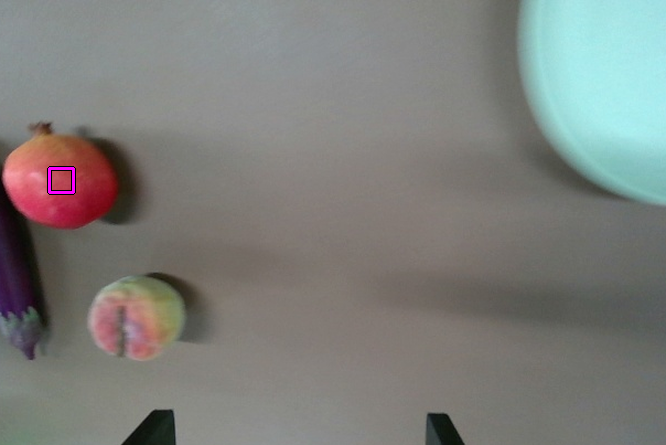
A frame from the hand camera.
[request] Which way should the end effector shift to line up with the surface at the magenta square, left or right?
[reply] Left.
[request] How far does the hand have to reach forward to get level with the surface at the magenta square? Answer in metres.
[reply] Roughly 0.183 m.
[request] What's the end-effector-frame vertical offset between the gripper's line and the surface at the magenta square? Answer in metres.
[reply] Up by 0.107 m.
